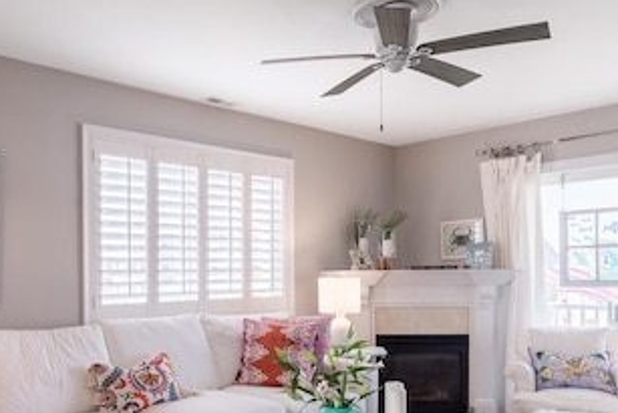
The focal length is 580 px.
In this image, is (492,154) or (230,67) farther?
(492,154)

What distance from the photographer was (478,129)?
220 inches

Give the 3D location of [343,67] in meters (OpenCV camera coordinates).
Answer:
(0.18, -0.82, 3.75)

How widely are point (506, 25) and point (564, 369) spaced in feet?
7.78

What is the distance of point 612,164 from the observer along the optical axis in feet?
16.2

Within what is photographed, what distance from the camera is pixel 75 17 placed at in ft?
9.34

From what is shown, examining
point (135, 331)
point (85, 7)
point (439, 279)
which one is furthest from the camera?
point (439, 279)

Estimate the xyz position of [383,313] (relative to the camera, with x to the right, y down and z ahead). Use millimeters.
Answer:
(619, 952, 5131)

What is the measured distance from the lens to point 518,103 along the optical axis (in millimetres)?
4809

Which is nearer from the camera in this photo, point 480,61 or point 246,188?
point 480,61

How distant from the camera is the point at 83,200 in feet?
11.5

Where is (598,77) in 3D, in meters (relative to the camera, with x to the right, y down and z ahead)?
(1.83, -0.79, 4.26)

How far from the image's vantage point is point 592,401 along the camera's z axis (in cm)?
389

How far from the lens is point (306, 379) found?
2.98 metres

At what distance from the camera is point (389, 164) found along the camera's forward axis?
612 cm

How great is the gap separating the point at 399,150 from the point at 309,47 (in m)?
2.92

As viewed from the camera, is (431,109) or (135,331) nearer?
(135,331)

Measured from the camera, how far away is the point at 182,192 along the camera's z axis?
412cm

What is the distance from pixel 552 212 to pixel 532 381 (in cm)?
167

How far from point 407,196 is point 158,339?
3273 millimetres

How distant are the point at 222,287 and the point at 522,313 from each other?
2.51 meters

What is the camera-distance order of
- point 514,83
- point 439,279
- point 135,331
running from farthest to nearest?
point 439,279, point 514,83, point 135,331

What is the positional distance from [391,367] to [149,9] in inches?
140
